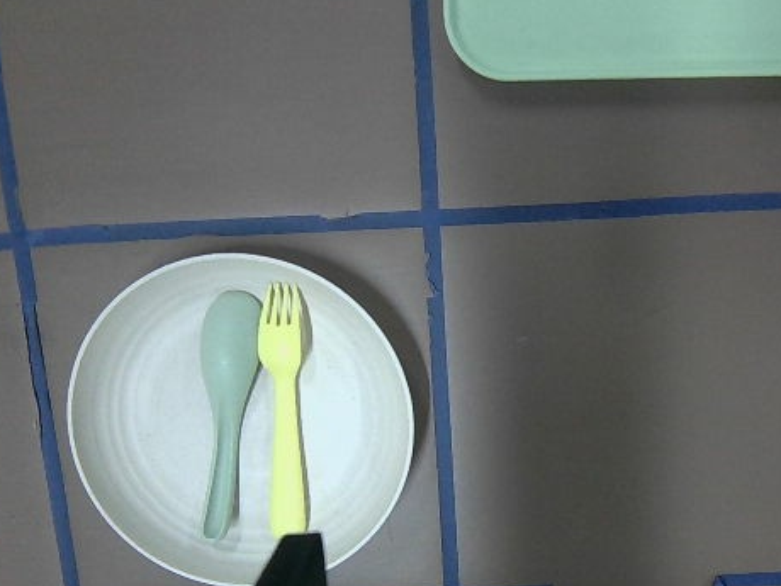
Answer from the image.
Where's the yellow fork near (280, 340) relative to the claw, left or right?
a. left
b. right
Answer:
a
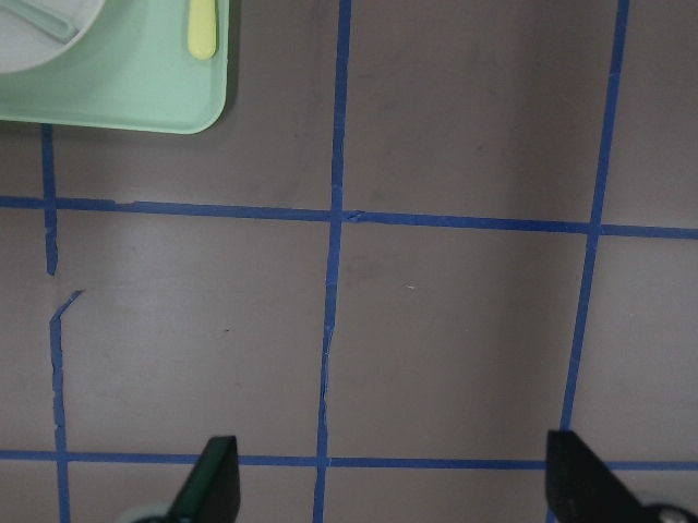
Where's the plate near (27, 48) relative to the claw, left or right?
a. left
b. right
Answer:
a
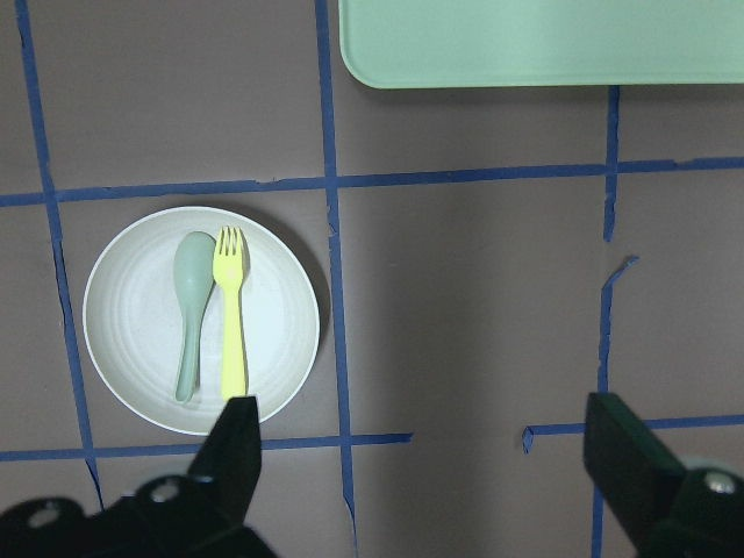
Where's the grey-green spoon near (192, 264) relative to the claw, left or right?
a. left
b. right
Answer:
a
